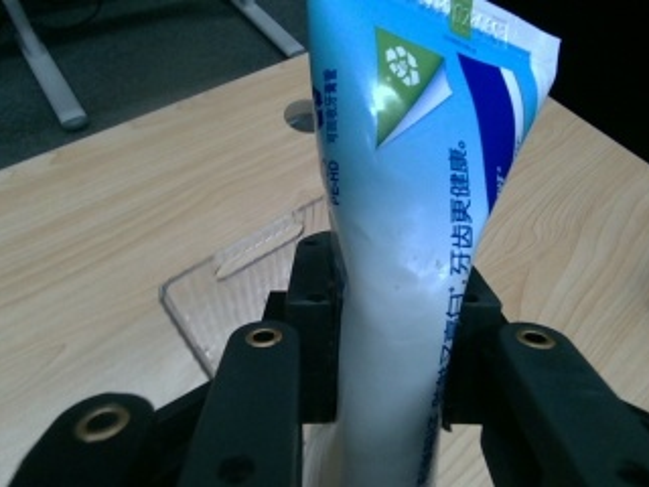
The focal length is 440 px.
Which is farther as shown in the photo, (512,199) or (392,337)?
(512,199)

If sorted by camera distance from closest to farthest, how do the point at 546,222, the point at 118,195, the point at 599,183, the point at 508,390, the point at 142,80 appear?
the point at 508,390
the point at 118,195
the point at 546,222
the point at 599,183
the point at 142,80

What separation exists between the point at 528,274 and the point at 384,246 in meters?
0.328

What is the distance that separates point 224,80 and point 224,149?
1.153 meters

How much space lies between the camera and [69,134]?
1236mm

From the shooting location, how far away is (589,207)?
401 mm

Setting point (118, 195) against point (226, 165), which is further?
point (226, 165)

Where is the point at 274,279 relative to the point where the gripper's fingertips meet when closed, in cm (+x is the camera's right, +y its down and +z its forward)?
(-3.9, 1.3, 13.8)

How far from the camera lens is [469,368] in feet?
0.256

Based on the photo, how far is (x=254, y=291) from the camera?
246 millimetres

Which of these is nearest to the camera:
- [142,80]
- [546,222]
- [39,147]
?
[546,222]

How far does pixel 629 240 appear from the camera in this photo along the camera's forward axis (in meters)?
0.384

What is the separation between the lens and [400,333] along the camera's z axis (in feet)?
0.219

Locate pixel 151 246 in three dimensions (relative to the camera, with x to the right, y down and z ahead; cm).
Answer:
(-13.2, 0.2, 33.6)

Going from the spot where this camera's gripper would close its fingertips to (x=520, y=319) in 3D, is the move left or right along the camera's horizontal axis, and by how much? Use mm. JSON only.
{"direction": "right", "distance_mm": 137}

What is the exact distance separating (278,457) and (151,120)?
41.7 cm

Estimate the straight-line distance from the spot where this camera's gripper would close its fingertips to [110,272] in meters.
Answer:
0.267

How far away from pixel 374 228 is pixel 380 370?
0.072 ft

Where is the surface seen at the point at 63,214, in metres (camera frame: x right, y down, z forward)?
(-0.203, -0.023, 0.344)

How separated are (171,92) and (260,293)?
4.290 feet

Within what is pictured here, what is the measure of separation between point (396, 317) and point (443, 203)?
19mm

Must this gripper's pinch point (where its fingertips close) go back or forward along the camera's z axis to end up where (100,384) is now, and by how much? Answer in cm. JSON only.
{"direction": "forward", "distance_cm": 16.4}

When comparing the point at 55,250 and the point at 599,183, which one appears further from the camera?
the point at 599,183

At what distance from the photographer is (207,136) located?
405 millimetres

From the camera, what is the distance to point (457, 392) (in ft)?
0.258

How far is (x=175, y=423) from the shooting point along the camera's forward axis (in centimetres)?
6.4

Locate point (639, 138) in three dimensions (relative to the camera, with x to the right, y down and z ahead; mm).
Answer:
(424, -140, 581)
